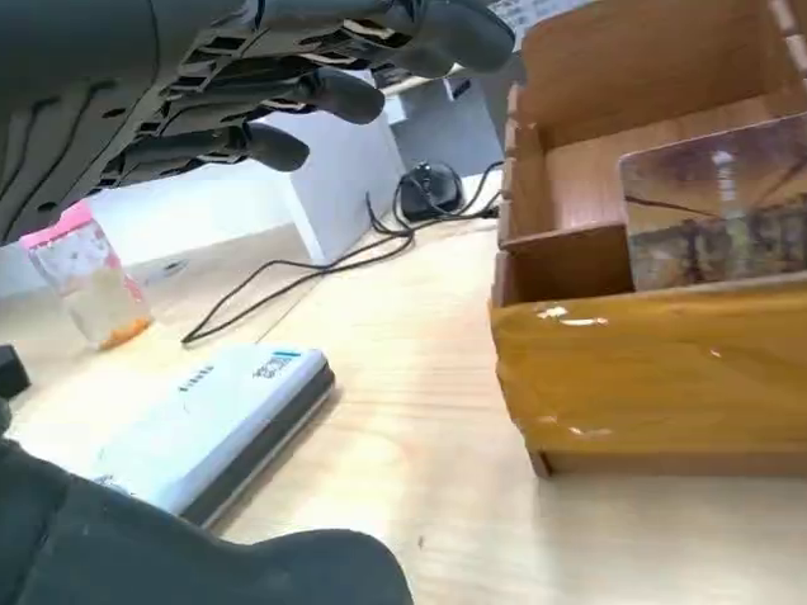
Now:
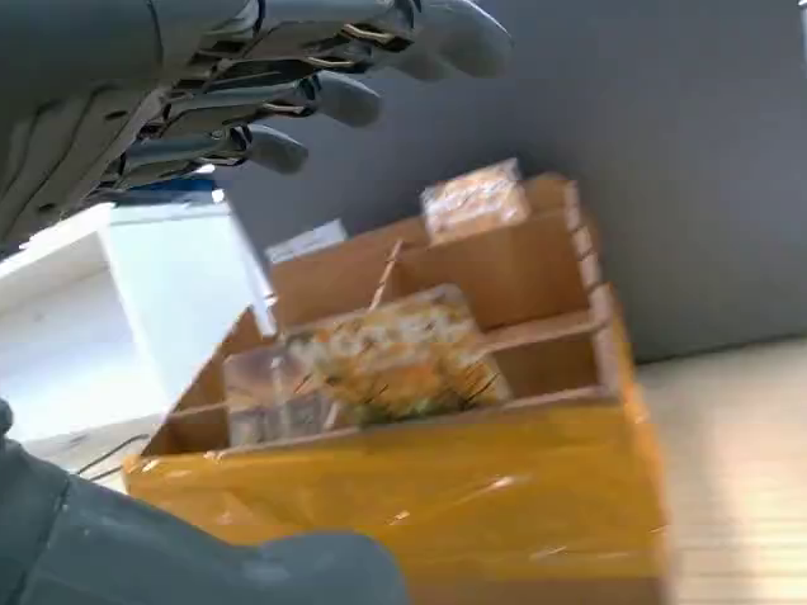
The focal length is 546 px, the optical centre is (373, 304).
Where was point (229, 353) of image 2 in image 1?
[520, 152]
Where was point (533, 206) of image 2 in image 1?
out of view
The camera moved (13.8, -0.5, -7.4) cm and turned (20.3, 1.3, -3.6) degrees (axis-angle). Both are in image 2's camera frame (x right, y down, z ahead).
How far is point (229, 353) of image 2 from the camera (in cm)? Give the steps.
Match in image 1: (520, 152)
Lens distortion: small
With the camera's turn undone = (520, 152) rotated by (-20.3, -1.3, 3.6) degrees = (505, 358)
Shift in x = 505 - 229 = 276 px
Pixels from centre = 505 - 373 = 132 px
Depth = (focal length * move right - pixels from centre * move ahead) / shift = (546 * 13.8 - 132 * (-7.4)) / 276 = (7534.8 - (-976.8)) / 276 = 8511.6 / 276 = 30.8 cm
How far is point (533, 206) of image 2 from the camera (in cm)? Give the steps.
Match in image 1: out of view, so can't triangulate
Depth by eye ≈ 29.2 cm
